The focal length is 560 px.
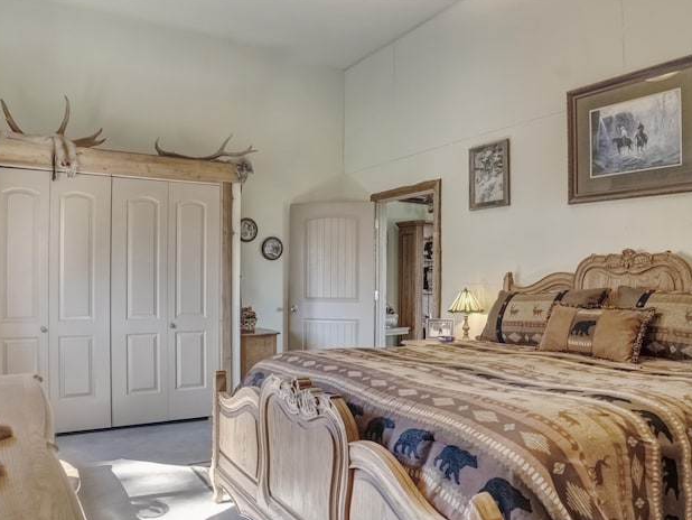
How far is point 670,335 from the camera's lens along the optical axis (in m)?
2.64

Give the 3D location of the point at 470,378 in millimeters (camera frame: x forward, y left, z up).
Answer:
(2096, -467, -442)

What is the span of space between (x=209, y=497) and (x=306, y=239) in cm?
309

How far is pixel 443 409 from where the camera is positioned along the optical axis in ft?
5.42

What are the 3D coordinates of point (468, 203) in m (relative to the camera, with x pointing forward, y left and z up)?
(4.45, -0.97, 0.45)

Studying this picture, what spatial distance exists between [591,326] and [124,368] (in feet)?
11.1

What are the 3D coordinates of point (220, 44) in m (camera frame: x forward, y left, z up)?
(5.41, 1.21, 2.07)

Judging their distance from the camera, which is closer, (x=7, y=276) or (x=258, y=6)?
(x=7, y=276)

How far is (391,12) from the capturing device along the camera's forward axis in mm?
4848

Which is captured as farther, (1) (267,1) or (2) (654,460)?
(1) (267,1)

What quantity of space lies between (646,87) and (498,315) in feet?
5.12

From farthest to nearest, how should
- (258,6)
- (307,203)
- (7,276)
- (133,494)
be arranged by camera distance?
(307,203) → (258,6) → (7,276) → (133,494)

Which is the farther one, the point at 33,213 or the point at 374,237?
the point at 374,237

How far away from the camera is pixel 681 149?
3052 millimetres

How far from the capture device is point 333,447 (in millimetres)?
1877

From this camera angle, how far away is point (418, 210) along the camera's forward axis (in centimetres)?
762

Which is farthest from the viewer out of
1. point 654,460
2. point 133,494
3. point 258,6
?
point 258,6

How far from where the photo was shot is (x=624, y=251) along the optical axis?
10.7ft

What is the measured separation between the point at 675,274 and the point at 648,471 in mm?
1825

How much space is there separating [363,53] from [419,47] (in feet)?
2.63

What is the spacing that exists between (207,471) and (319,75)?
13.7 ft

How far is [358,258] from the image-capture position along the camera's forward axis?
5489mm

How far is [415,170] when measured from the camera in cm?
504
